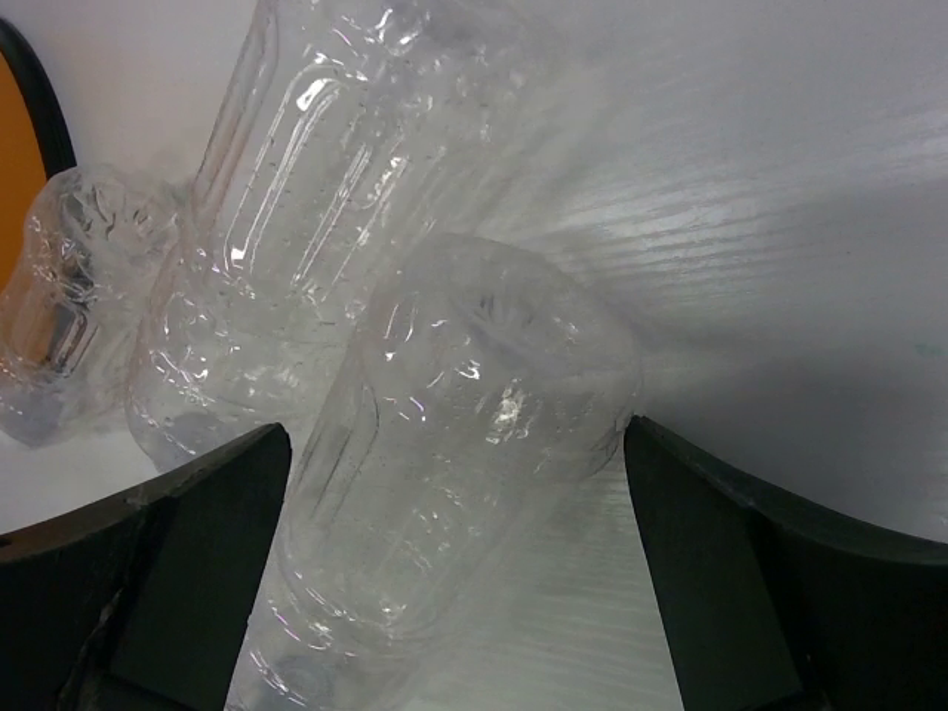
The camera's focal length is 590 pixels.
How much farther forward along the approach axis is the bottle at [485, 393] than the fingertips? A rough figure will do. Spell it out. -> one centimetre
